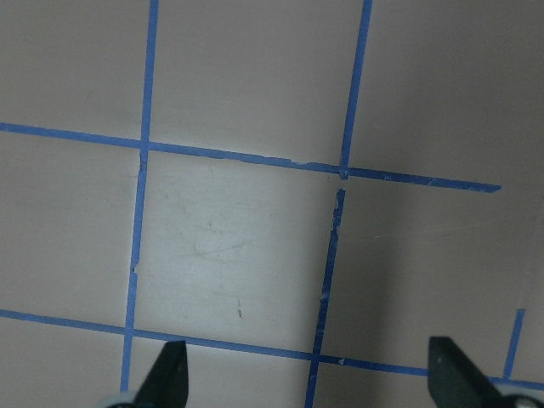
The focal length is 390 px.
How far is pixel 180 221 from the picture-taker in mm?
482

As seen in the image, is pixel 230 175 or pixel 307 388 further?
pixel 307 388

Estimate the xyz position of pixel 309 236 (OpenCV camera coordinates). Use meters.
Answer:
(0.041, 0.040, 0.479)

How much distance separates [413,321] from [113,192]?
1.323 feet

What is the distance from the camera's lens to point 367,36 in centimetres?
44.6

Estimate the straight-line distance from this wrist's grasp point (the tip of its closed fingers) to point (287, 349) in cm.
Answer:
36.3

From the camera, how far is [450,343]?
13.8 cm

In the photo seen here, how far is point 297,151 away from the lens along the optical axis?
0.466m

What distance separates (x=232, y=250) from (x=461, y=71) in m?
0.340

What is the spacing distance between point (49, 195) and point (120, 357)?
0.224 meters

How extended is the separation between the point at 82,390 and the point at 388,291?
418 mm

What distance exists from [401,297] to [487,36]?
32.0cm

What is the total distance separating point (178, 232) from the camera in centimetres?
48.4

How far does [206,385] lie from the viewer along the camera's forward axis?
1.674 ft

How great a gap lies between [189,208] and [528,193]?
404 millimetres

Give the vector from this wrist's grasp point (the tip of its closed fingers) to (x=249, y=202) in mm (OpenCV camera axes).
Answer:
(-44, -59, 316)

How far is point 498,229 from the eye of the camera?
47.0 cm

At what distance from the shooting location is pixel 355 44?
447 millimetres

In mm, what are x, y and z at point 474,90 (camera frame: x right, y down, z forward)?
(228, -130, 450)

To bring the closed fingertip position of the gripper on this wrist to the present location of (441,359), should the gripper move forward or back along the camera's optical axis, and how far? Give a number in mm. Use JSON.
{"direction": "back", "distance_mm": 28}

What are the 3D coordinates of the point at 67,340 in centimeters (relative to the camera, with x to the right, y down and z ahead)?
(-27.0, 17.8, 50.9)

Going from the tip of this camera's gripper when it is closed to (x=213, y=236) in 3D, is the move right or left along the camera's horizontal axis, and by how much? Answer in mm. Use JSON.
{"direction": "left", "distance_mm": 88}

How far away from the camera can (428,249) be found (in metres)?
0.476

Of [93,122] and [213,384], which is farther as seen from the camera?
[213,384]

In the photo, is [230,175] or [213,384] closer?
[230,175]
